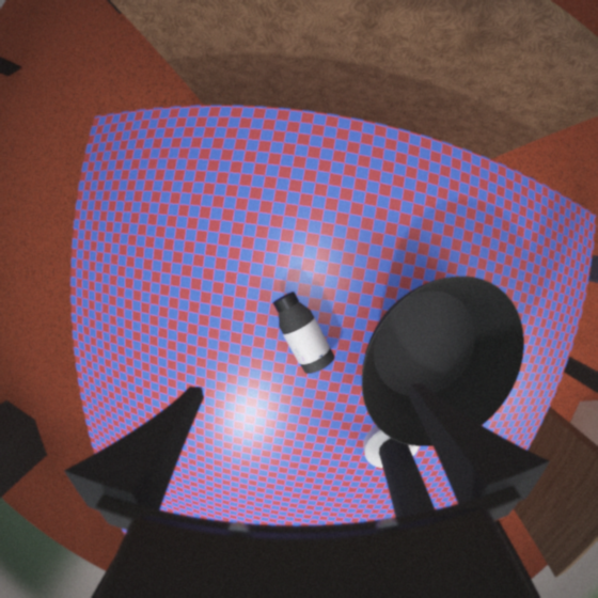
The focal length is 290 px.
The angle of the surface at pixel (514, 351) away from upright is 14 deg.
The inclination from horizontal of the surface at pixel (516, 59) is 90 deg.
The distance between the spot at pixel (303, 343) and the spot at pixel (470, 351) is 249 millimeters.
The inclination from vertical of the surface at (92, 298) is 90 deg.
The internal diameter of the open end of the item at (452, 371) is 213 millimeters.
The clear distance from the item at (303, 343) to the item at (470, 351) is 40 millimeters.
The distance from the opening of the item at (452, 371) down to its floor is 82 millimeters.
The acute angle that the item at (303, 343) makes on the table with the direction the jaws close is 63 deg.
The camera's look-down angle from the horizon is 79 deg.
